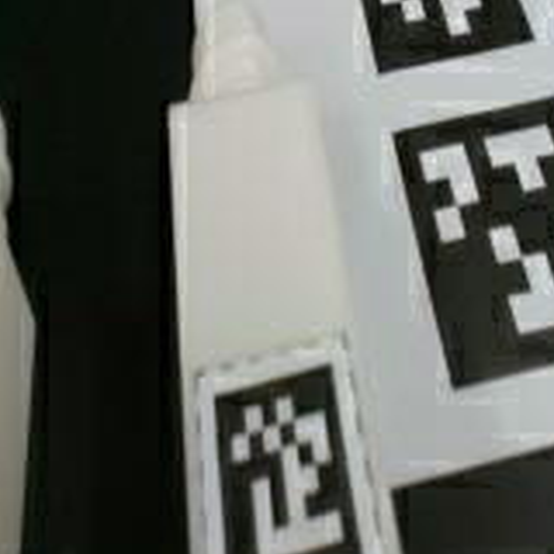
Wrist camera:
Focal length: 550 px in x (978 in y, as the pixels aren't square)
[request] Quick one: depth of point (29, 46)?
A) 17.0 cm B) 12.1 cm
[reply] A) 17.0 cm
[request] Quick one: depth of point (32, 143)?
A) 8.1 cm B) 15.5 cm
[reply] B) 15.5 cm
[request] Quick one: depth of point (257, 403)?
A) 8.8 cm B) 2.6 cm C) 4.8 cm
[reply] A) 8.8 cm
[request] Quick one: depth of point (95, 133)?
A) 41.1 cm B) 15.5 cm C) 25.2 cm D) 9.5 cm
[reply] B) 15.5 cm
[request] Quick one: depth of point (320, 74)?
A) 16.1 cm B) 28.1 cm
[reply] A) 16.1 cm
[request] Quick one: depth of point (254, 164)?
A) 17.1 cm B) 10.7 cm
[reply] B) 10.7 cm
